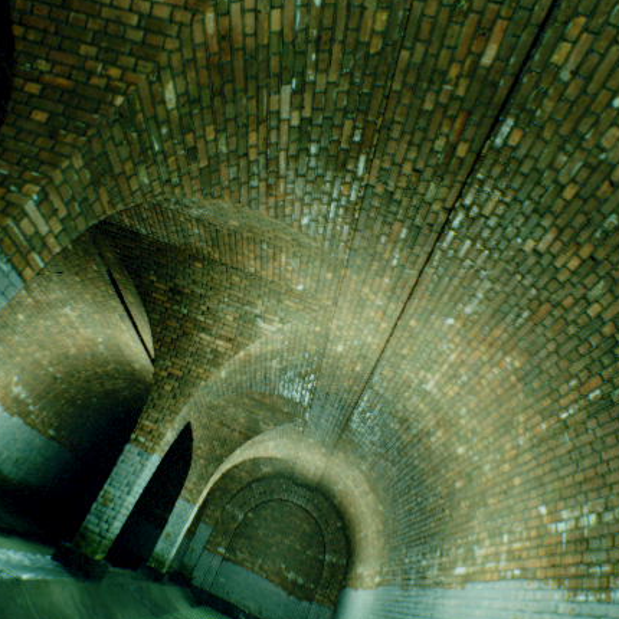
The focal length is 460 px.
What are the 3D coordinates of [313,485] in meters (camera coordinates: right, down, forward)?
(0.05, 5.92, 15.25)

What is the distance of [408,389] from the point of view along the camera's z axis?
23.8 feet

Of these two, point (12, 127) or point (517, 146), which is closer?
point (12, 127)

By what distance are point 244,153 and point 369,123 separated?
111cm

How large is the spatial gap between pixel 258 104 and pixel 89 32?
4.29ft

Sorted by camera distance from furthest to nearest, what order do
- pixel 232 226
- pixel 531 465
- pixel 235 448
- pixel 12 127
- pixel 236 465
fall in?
pixel 236 465 → pixel 235 448 → pixel 232 226 → pixel 531 465 → pixel 12 127

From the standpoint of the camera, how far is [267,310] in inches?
273

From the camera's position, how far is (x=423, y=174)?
164 inches

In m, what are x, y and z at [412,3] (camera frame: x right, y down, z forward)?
(0.65, -2.00, 3.17)

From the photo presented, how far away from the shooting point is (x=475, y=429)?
19.7ft

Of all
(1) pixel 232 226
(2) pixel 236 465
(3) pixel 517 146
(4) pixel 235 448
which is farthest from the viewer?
(2) pixel 236 465

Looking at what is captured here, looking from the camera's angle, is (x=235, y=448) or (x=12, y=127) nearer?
(x=12, y=127)

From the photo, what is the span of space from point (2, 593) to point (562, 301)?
5.37 m

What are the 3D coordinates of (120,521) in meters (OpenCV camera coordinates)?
(-2.86, 3.20, 6.57)

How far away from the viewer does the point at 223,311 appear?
7.16 m

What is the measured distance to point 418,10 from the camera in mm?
3192

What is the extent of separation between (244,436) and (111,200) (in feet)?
29.3

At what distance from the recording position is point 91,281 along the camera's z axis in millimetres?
8644

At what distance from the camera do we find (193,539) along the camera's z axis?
1468cm

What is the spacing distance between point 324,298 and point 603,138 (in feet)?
12.2

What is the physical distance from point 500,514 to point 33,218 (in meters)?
5.51

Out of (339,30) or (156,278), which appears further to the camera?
(156,278)
